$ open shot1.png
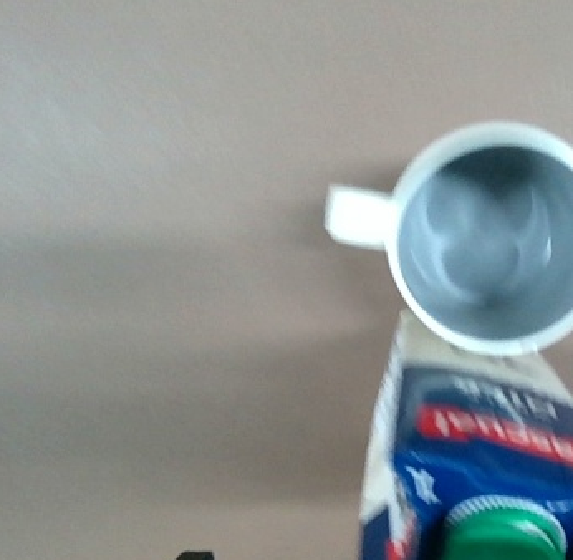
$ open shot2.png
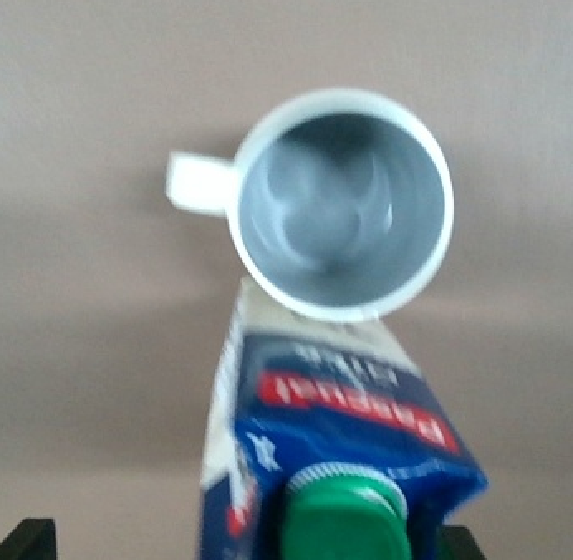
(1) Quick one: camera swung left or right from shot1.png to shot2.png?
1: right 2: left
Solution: 1
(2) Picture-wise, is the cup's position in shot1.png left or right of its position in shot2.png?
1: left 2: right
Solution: 2
